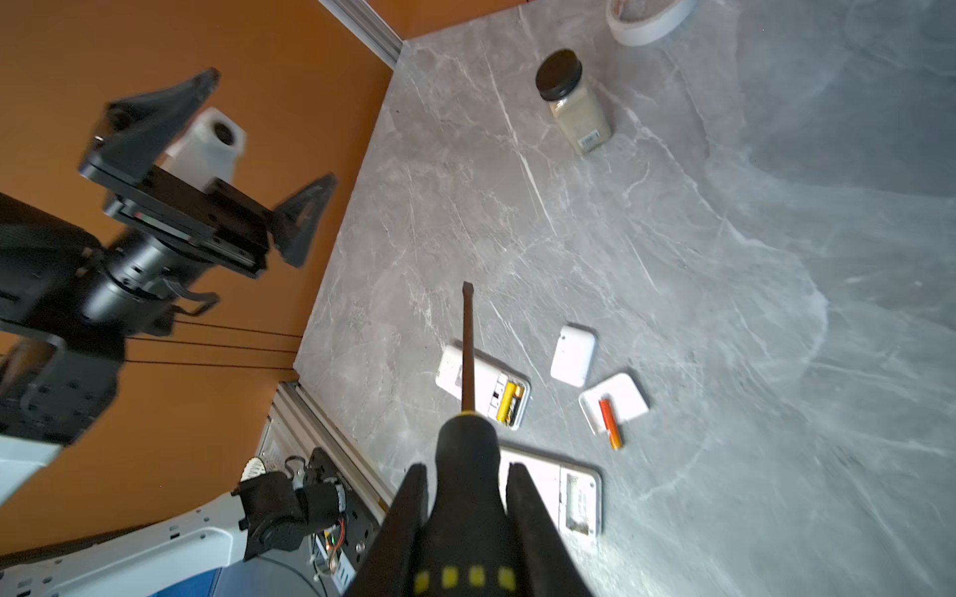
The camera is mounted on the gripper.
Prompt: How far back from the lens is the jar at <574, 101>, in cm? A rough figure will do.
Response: 33 centimetres

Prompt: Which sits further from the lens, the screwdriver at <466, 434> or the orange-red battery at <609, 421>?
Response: the orange-red battery

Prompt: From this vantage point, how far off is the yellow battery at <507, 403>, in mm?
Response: 383 millimetres

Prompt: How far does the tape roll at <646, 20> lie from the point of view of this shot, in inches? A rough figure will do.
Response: 14 inches

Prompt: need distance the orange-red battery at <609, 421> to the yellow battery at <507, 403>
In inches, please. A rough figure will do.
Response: 4 inches

